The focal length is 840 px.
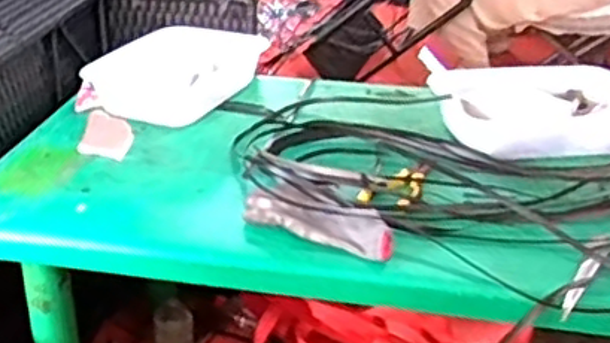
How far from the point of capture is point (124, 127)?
122.7 centimetres

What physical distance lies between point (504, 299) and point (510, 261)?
67mm

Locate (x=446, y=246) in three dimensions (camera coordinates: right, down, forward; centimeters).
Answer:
(15.8, 8.4, 94.7)

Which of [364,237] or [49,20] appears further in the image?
[49,20]

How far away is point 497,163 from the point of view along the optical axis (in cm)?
114.1

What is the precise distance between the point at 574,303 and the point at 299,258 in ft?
0.95

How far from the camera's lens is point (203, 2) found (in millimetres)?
1416

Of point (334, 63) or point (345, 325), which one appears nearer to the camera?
point (345, 325)

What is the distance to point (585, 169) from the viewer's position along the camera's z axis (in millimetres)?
1081

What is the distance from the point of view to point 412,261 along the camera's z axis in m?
0.93

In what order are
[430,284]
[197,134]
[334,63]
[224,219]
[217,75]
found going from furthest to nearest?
[334,63], [217,75], [197,134], [224,219], [430,284]

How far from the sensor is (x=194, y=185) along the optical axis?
1075 mm

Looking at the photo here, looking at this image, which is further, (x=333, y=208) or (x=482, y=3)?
(x=482, y=3)

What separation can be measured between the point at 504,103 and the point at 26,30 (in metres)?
0.71

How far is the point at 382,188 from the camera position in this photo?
1034mm

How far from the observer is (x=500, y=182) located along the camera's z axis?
3.539 ft

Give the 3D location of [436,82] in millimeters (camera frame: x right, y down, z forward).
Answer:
(187, -127, 1209)

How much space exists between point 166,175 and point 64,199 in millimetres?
137

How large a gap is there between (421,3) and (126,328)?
1.40m

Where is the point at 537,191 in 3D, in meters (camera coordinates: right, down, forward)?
(0.286, 0.025, 1.052)

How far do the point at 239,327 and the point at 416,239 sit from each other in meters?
0.68

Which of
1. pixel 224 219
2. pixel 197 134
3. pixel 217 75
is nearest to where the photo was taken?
pixel 224 219

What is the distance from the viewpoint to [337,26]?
271.5 centimetres
